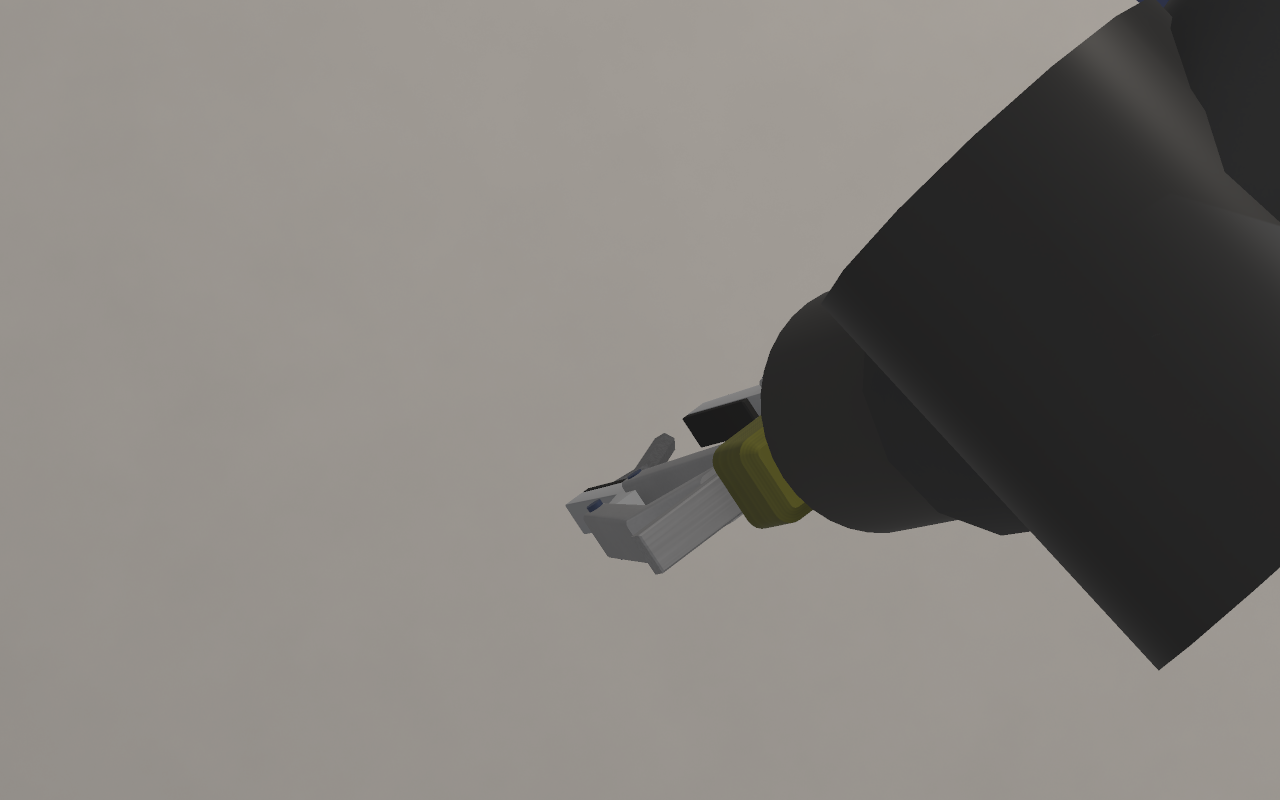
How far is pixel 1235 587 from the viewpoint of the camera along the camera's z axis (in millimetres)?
798

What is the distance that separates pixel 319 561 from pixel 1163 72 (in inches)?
49.06

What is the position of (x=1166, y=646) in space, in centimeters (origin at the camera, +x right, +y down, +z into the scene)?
(11.4, 5.3, 82.2)

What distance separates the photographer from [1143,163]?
0.801 m

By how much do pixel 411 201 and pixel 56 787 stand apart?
0.363 metres

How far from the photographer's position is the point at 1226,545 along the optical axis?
31.35 inches

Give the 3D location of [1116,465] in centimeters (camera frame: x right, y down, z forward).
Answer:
(10.0, 1.4, 80.3)

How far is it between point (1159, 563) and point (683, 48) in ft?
4.188

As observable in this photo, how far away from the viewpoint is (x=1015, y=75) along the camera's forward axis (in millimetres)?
2059

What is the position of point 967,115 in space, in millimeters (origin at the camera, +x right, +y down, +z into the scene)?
(177, -153, 2055)

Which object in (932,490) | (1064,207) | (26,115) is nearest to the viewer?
(1064,207)

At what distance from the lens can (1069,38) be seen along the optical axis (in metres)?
2.062

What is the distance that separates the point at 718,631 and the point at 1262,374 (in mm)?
1228

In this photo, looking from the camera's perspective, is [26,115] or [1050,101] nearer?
[1050,101]

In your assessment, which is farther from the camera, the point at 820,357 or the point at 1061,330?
the point at 820,357

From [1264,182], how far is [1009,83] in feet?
4.132

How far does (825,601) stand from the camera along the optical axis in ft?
6.608

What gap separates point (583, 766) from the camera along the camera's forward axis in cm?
200.0

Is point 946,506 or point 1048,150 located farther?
point 946,506

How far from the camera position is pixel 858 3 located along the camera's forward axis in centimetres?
206.5

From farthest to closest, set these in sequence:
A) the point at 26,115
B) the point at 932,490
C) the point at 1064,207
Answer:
the point at 26,115 > the point at 932,490 > the point at 1064,207

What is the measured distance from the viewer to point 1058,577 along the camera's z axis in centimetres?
201.6

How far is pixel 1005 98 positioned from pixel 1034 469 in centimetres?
125.8
